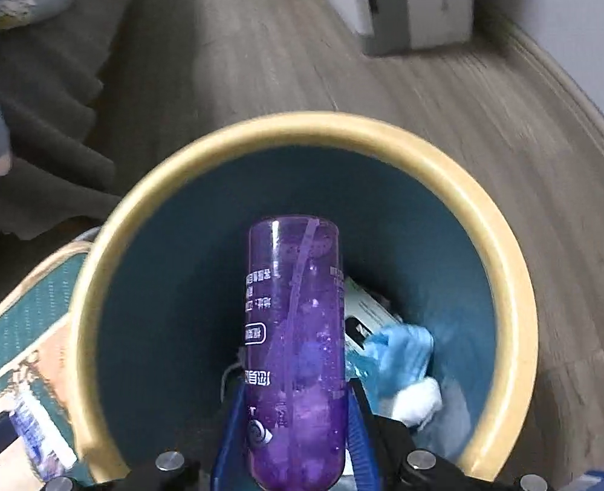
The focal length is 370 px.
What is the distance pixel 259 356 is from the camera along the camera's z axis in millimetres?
102

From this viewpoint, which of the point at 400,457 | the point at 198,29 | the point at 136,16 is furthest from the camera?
the point at 136,16

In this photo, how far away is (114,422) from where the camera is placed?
179 millimetres

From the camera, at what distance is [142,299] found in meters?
0.241

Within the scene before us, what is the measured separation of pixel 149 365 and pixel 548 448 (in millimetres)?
417

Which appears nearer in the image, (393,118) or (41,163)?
(41,163)

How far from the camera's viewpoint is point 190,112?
682mm

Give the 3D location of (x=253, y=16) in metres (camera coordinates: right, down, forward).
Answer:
(-0.121, -0.605, 0.832)

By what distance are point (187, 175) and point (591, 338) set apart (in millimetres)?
467

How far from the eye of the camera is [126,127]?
2.373ft

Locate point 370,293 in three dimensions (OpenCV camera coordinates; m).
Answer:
(0.067, 0.046, 0.354)

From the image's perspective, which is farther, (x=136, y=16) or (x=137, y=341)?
(x=136, y=16)

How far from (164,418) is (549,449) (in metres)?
0.399

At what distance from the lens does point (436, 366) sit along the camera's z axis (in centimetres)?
28.6

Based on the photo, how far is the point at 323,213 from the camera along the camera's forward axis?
0.283 metres

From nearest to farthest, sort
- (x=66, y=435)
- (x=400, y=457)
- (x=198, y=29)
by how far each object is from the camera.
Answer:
(x=400, y=457) < (x=66, y=435) < (x=198, y=29)

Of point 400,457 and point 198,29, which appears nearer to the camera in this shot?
point 400,457

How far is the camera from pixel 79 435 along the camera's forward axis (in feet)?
0.526

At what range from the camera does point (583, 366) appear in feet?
1.089

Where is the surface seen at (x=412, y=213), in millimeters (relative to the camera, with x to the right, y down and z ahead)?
(68, -21, 224)

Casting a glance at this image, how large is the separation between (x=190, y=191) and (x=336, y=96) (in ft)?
1.469

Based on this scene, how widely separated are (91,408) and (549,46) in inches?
29.01

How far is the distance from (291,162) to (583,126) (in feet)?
1.644
